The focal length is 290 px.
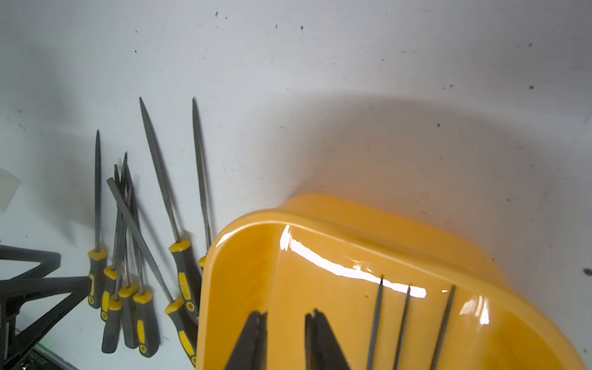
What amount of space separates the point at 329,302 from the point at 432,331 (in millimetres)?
63

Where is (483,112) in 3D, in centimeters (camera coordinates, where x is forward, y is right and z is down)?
(15.2, 9.5, -3.5)

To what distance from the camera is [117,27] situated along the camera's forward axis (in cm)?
21.6

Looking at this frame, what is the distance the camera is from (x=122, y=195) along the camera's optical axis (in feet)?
0.832

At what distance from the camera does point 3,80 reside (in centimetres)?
28.4

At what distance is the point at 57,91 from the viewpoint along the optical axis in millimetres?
259

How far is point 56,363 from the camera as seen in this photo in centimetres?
39.4

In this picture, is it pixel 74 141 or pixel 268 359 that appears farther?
pixel 74 141

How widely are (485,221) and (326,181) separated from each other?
0.289ft

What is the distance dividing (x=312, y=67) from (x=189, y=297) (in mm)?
195

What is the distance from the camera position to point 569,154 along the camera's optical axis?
14.6 centimetres

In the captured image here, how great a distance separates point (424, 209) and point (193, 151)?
0.164 m

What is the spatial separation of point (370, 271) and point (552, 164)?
4.24 inches

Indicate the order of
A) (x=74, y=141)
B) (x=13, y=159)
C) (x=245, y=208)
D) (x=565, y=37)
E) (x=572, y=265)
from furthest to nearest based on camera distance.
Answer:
(x=13, y=159)
(x=74, y=141)
(x=245, y=208)
(x=572, y=265)
(x=565, y=37)

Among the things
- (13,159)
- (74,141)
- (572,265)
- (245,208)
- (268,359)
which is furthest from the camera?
(13,159)

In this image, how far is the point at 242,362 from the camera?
2.93 inches

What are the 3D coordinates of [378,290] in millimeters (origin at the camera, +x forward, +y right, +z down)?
(194, 51, 61)

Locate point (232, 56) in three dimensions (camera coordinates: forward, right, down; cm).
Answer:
(19.0, -4.3, -8.1)

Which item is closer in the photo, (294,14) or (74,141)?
(294,14)

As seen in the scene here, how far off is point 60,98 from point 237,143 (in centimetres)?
19.6

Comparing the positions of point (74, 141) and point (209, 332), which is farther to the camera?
point (74, 141)

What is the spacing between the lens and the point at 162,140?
0.750ft

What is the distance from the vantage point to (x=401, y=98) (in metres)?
0.163
